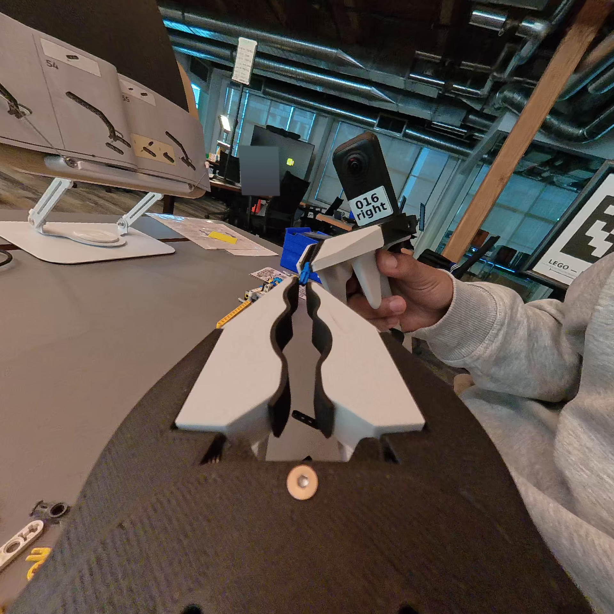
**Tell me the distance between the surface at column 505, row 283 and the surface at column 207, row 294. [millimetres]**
5753

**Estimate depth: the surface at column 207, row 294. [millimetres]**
433

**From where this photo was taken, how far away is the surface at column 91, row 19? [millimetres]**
337

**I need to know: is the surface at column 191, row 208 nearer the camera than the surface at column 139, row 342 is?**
no

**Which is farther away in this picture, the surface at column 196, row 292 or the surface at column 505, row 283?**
surface at column 505, row 283

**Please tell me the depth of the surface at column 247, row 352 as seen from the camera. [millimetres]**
86

